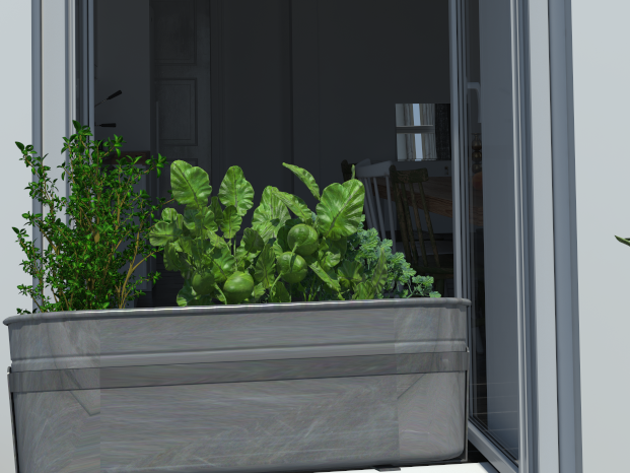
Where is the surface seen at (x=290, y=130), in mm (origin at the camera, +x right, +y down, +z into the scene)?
(-217, -945, 7941)

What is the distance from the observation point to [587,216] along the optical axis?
6.82 ft

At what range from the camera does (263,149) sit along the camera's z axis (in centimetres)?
793

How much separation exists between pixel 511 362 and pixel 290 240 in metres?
11.7

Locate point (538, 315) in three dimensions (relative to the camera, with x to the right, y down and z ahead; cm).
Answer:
(53, 18, 221)

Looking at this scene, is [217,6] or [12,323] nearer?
[12,323]

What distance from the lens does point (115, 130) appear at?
18.1ft

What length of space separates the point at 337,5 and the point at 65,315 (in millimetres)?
7367

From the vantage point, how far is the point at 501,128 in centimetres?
1263

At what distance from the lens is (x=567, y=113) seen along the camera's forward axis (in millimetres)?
2081

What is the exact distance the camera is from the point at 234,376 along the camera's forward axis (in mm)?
884

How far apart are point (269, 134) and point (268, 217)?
6.96 m

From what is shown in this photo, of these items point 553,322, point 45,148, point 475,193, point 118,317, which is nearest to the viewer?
point 118,317

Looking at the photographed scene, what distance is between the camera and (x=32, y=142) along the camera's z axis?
188 centimetres

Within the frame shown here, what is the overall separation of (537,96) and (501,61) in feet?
36.0

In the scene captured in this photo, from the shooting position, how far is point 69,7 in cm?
203

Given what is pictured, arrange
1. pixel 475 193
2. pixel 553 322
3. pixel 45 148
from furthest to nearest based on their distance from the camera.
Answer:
pixel 475 193
pixel 553 322
pixel 45 148

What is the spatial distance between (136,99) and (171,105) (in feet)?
7.61

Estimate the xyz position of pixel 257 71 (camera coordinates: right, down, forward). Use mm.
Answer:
(-515, -1463, 7844)

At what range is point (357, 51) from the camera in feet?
26.1

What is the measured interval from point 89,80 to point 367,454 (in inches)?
74.5

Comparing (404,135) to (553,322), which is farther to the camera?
(404,135)

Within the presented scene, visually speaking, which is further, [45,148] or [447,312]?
[45,148]
